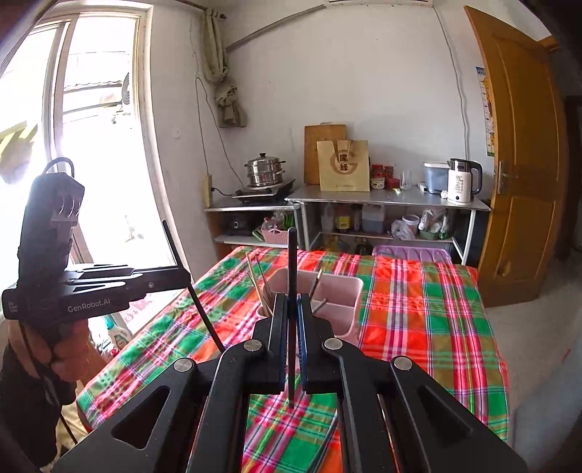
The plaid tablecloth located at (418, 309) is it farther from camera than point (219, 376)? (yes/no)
Yes
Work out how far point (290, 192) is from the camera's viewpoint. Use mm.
Approx. 1578 mm
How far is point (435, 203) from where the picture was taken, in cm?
Approx. 99.0 cm
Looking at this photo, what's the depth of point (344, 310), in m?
Approx. 0.303 m
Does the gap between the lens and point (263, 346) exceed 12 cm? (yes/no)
No
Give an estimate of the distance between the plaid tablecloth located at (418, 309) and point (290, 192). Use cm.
Approx. 130.3 cm
